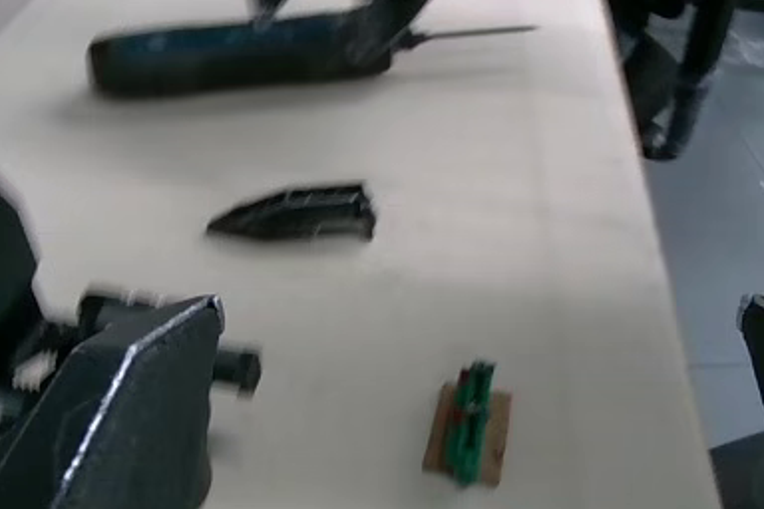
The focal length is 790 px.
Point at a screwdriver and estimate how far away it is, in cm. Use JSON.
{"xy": [186, 60], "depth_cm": 42.7}
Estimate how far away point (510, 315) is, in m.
0.33
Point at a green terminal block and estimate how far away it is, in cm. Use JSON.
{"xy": [472, 398], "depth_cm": 28.2}
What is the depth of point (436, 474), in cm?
27.5
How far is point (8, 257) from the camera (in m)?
0.21
